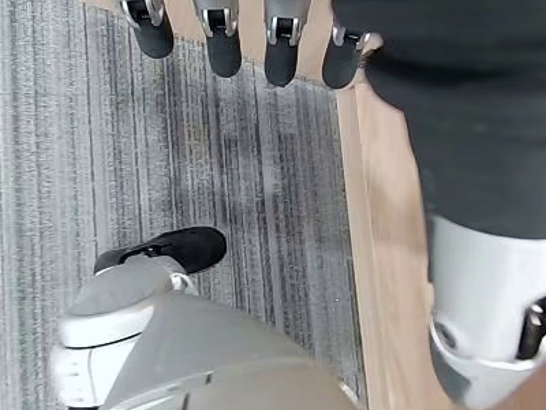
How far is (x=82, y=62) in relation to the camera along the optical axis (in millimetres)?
595

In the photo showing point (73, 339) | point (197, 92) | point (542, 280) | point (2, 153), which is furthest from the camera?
point (197, 92)

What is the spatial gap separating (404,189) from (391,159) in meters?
0.052

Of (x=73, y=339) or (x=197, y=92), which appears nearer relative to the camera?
(x=73, y=339)

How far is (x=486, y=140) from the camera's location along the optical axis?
0.061m

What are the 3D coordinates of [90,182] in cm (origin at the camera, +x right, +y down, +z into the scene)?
(-25.9, -3.3, 59.2)

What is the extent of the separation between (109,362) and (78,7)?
54.9 cm

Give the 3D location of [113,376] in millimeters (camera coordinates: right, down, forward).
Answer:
(-93, 99, 250)

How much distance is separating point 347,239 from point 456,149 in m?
0.667

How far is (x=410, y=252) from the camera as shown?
0.687 m

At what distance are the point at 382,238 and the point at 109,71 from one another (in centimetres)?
48.3

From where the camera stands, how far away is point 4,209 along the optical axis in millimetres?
556

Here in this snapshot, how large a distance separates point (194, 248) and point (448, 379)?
0.538m

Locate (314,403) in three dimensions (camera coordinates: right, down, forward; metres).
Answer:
(0.011, 0.055, 0.124)

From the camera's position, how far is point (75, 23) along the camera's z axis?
0.595 meters

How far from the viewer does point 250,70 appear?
67.9 cm

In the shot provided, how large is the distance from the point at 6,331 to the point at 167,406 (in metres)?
0.534

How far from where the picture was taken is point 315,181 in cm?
70.8

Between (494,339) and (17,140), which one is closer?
(494,339)

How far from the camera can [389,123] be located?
2.248ft

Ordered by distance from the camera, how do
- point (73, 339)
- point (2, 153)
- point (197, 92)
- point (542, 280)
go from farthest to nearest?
point (197, 92) > point (2, 153) > point (73, 339) > point (542, 280)

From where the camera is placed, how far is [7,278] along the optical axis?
1.816 ft

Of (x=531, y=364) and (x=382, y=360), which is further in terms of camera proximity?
(x=382, y=360)
